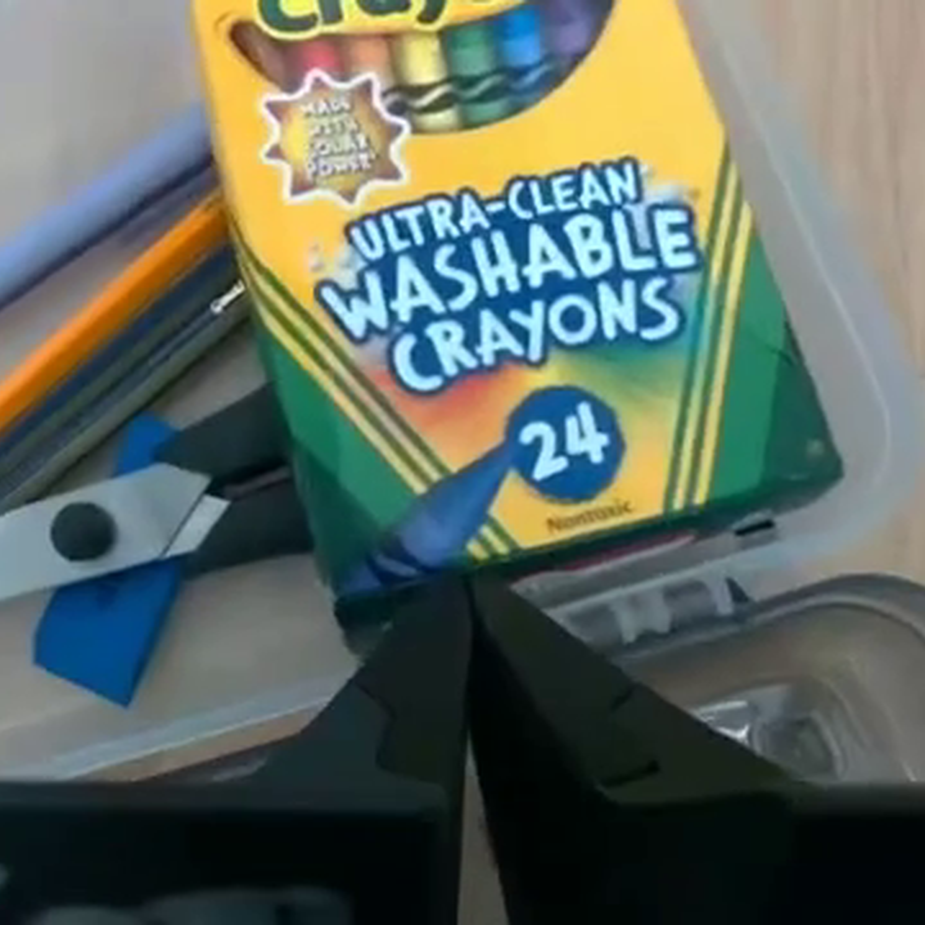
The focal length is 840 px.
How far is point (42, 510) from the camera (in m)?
0.134
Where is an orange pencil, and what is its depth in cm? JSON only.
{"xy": [196, 235], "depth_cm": 14.5}
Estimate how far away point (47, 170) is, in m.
0.172
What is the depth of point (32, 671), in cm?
15.2
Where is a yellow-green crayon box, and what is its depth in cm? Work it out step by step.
Position in the image: (538, 371)
Edges: (261, 314), (744, 190)
Apparent size = √((744 − 261)² + (314 − 190)²) = 499 px
Real size ≈ 6.8 cm
Depth = focal length × real size ÷ apparent size = 840 × 6.8 ÷ 499 = 11.4 cm
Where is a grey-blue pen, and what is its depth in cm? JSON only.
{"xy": [160, 178], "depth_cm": 14.9}
